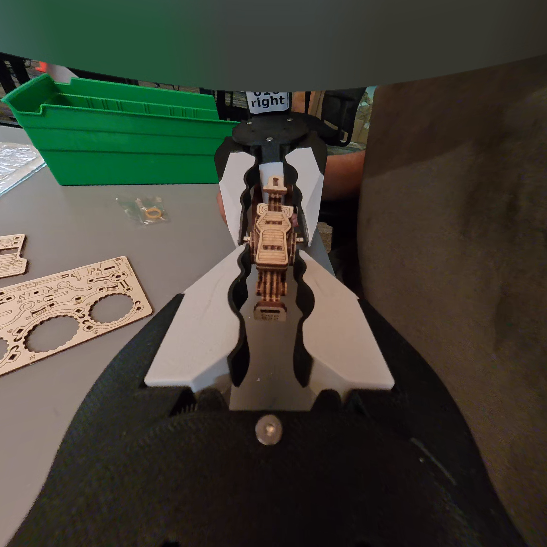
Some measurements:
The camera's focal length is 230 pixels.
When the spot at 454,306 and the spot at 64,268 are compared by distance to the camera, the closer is the spot at 454,306.
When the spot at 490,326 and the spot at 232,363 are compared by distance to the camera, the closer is the spot at 232,363.
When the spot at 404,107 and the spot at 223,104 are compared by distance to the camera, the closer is the spot at 404,107.
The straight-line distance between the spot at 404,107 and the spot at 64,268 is 35.5 cm.
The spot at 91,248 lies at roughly 25.5 cm from the camera.
